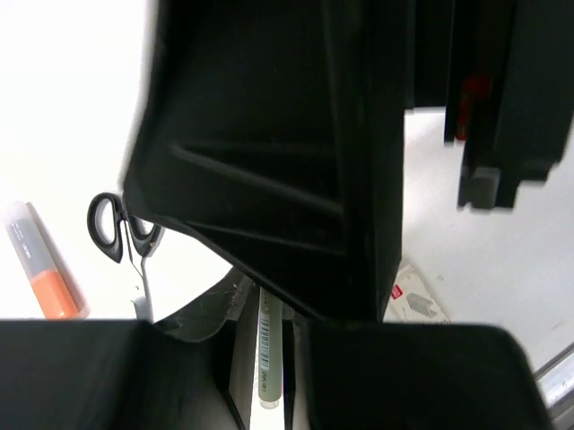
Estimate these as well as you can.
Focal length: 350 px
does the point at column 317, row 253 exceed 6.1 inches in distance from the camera No.
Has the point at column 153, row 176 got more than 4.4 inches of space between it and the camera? No.
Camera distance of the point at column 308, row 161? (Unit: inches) 2.3 inches.
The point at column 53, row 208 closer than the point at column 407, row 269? No.
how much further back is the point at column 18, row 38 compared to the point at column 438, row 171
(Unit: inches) 2.3 inches.
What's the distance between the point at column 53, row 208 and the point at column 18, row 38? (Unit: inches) 6.9 inches.
